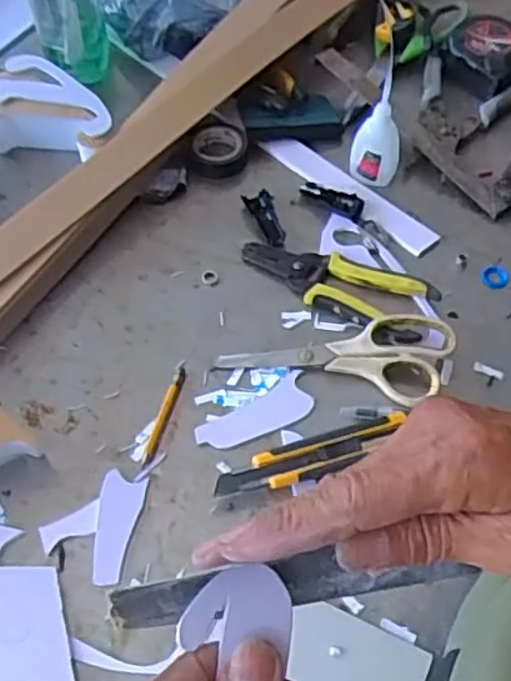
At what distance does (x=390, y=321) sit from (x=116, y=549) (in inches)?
10.89

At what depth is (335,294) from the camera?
2.017 feet

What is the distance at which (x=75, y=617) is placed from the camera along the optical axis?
0.476m

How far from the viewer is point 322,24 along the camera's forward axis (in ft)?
2.577

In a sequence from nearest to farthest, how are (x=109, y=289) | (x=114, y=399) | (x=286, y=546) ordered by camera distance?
(x=286, y=546) → (x=114, y=399) → (x=109, y=289)

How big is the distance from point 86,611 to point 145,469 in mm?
108

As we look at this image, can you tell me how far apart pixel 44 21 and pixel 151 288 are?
0.288m

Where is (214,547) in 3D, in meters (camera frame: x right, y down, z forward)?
(-0.015, 0.076, 0.261)

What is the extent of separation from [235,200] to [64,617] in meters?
0.397

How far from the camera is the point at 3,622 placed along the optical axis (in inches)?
18.49

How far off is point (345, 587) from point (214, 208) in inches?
18.82

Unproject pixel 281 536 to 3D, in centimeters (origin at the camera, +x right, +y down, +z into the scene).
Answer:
(0.9, 6.6, 23.9)

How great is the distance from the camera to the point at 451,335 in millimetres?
579

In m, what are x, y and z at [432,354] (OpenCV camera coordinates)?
(0.142, 0.011, 0.573)

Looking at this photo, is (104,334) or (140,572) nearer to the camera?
(140,572)

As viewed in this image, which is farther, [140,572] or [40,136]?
[40,136]

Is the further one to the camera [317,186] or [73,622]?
[317,186]

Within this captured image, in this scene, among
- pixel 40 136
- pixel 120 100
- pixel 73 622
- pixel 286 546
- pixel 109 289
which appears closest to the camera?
pixel 286 546

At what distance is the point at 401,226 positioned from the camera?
0.668 metres

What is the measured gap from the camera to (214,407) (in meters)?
0.566

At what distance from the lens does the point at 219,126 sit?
2.395 feet

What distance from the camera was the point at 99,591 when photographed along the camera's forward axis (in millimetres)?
481

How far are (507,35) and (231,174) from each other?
33.8cm
